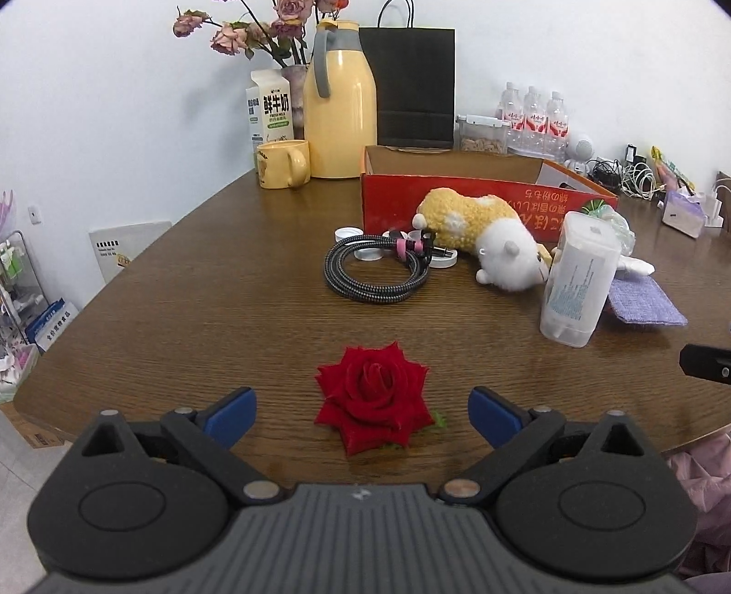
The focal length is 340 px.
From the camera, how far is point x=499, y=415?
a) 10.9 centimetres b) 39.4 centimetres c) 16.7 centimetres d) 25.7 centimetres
a
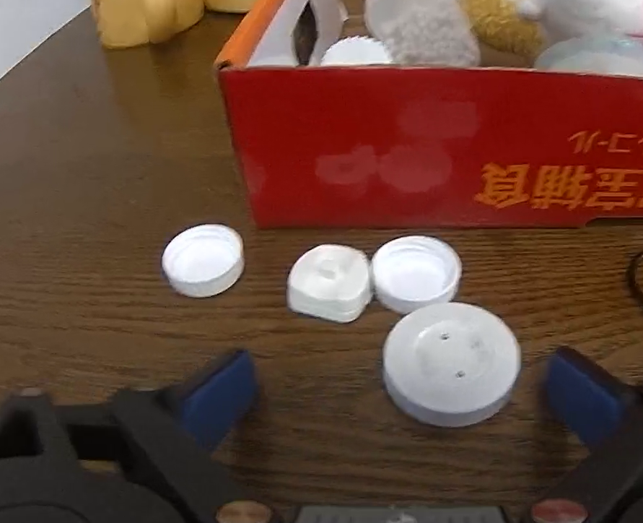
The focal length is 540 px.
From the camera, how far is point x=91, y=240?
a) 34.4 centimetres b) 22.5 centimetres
b
